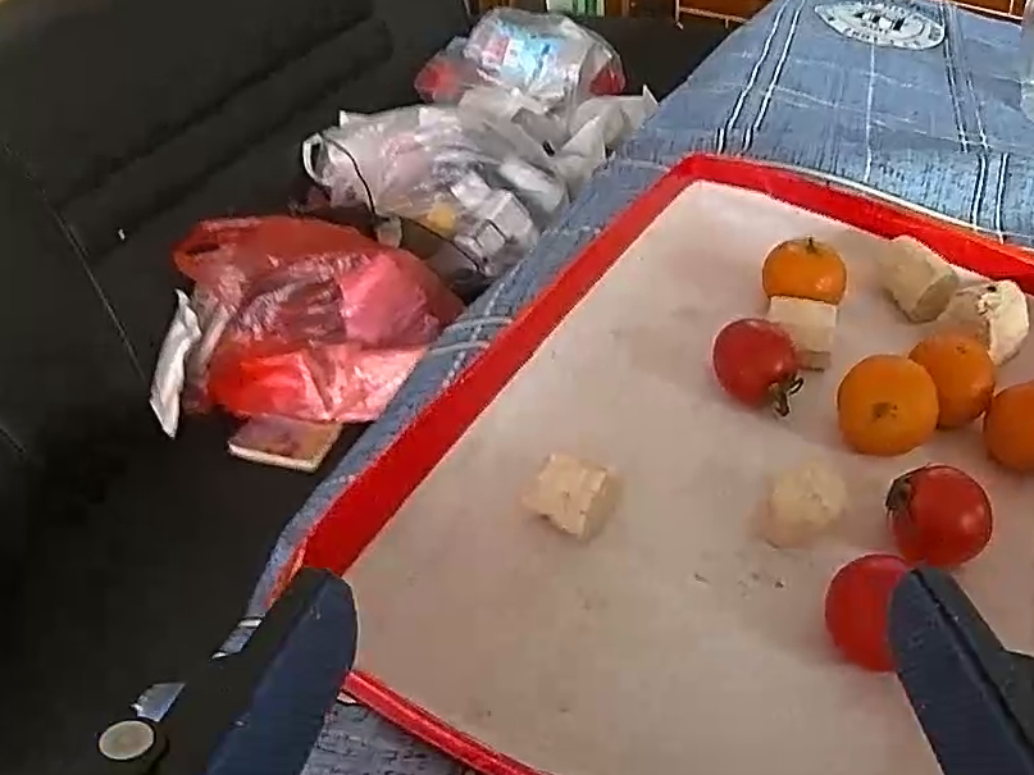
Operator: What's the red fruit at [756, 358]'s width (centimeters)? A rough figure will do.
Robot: 3 centimeters
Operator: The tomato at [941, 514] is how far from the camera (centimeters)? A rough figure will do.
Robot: 22 centimeters
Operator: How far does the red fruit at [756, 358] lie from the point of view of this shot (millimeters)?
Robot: 272 millimeters
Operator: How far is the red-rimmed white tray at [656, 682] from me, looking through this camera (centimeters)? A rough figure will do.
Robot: 20 centimeters
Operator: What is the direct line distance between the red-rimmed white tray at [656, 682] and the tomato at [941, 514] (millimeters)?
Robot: 98 millimeters
